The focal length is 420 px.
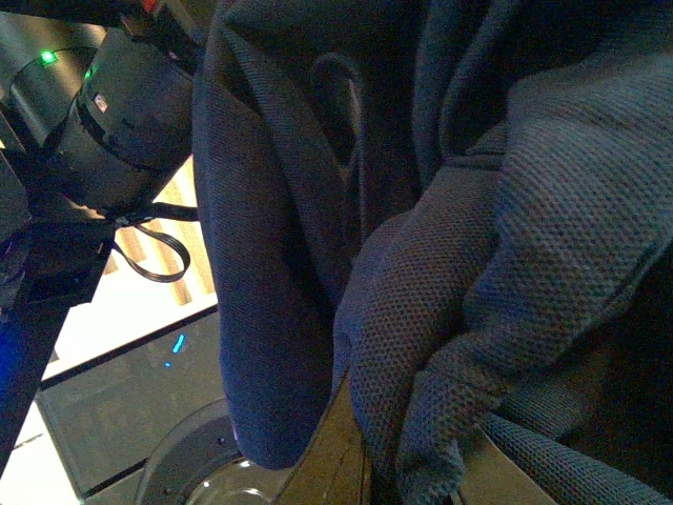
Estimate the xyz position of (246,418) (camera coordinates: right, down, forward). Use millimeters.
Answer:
(-29, 52, 134)

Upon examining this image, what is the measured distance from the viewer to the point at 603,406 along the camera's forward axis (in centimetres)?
10.1

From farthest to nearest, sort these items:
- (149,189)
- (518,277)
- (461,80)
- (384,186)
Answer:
1. (149,189)
2. (384,186)
3. (461,80)
4. (518,277)

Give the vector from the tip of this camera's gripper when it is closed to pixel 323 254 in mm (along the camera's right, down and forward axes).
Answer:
(-12, -24, 26)

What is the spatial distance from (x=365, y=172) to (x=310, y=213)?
0.020 m

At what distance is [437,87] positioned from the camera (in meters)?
0.090

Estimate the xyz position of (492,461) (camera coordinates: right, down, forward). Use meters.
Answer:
(0.023, 0.030, 0.061)

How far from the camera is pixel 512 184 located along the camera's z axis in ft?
0.201

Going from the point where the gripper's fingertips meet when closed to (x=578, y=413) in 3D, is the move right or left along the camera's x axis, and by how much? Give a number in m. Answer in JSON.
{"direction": "right", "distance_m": 0.049}

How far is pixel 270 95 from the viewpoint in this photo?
115mm

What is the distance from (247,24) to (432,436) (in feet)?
0.355

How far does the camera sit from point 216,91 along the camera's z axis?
11.8 cm

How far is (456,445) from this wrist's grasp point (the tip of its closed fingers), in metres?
0.039

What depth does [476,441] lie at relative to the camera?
0.210 feet

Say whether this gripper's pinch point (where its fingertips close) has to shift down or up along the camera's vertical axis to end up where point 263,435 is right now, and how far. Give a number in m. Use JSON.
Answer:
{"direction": "down", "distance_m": 0.035}

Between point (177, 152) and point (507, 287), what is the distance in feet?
0.555

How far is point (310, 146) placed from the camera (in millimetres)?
120

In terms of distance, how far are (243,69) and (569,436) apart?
12.4cm

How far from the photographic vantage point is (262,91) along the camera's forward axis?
4.52 inches

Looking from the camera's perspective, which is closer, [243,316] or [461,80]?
[461,80]

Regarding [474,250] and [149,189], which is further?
[149,189]

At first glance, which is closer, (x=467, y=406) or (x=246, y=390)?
(x=467, y=406)

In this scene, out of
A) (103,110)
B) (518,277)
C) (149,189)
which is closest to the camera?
(518,277)

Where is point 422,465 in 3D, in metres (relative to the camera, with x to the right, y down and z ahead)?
(0.013, 0.031, 0.063)

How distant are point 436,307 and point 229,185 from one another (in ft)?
0.255

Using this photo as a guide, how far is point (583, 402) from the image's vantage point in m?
0.097

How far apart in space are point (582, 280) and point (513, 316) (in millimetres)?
10
